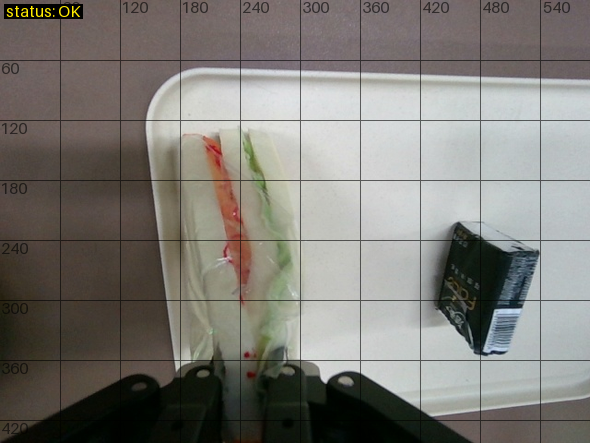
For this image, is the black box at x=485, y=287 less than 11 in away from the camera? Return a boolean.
true
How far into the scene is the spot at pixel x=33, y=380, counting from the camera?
About 9.9 in from the camera.
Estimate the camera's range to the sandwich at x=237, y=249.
Its depth is about 6.2 in.
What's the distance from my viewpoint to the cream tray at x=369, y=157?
About 9.0 in.
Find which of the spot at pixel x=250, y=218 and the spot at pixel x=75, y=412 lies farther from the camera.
Farther: the spot at pixel x=250, y=218
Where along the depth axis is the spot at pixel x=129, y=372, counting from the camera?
Estimated at 10.2 in.
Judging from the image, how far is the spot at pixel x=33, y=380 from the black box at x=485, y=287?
My estimate is 12.3 in.
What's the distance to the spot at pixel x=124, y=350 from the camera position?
Roughly 10.0 in from the viewpoint.
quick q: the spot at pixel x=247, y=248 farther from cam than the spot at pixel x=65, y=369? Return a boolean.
false
